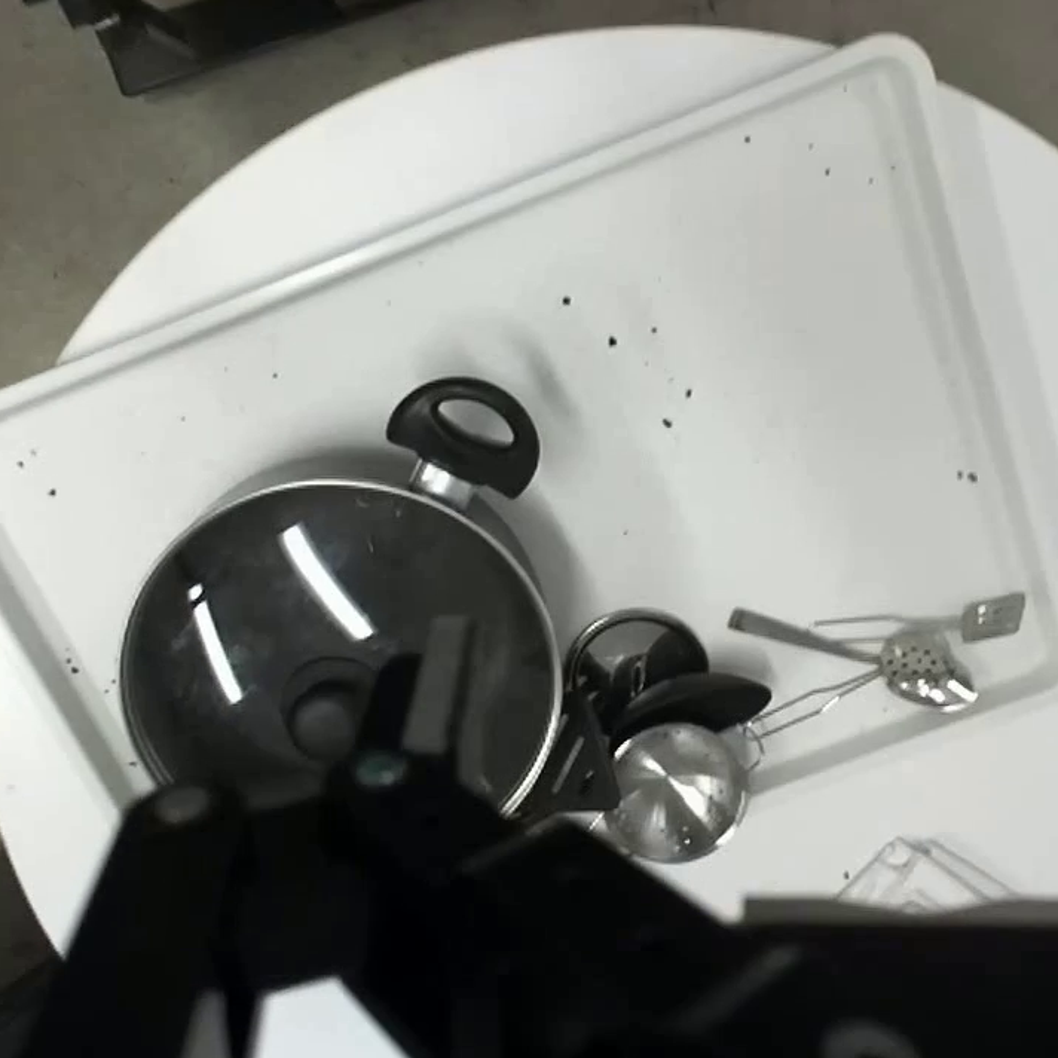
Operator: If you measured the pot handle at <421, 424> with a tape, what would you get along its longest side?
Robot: It's about 7.8 cm long.
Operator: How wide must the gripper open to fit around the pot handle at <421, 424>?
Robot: About 5.5 cm.
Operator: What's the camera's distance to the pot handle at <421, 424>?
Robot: Approximately 58.1 cm.
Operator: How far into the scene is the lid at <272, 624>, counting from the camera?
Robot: Somewhere near 64.9 cm.
